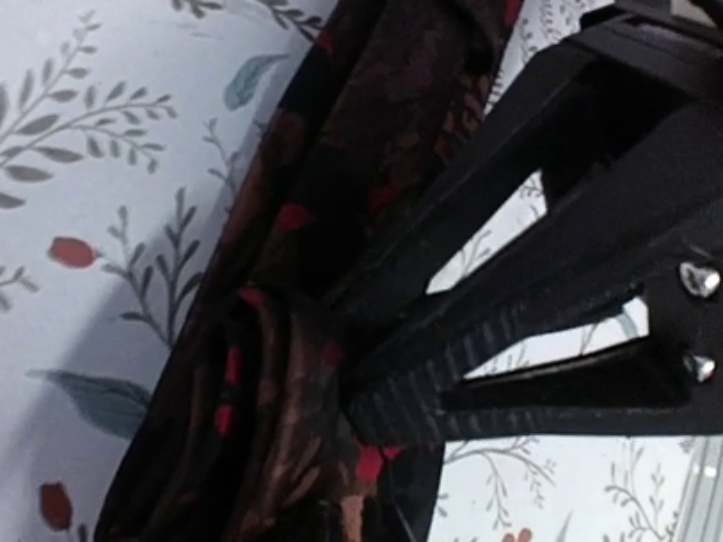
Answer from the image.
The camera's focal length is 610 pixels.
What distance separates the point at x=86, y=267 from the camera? Approximately 11.0 cm.
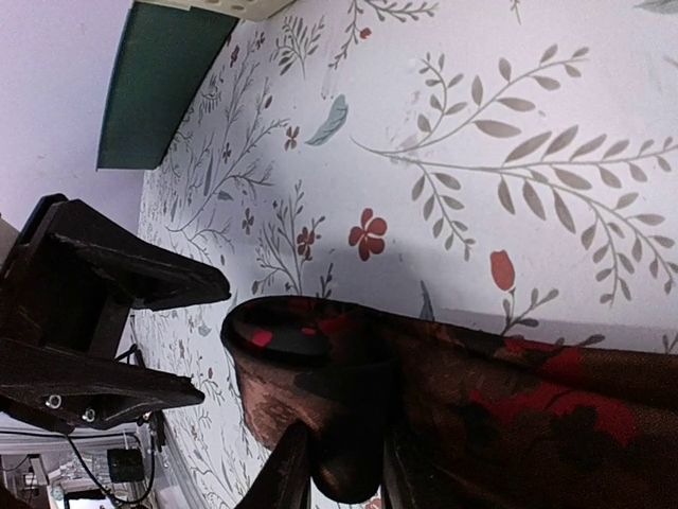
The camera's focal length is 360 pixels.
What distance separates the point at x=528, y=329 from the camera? Approximately 7.3 cm.
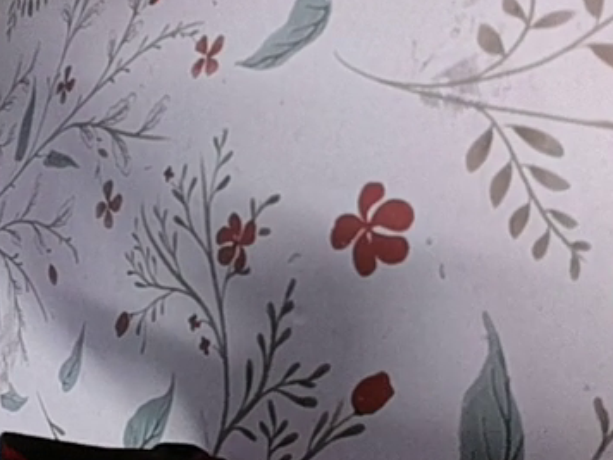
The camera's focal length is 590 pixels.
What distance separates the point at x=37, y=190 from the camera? Approximately 20.5 cm.
